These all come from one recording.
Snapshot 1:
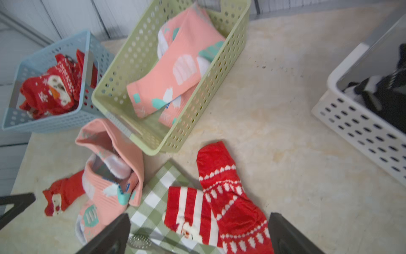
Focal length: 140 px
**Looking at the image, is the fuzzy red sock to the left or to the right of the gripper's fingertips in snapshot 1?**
left

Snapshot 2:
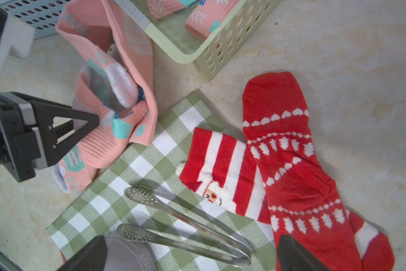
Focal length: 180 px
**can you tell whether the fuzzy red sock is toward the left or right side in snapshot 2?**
right

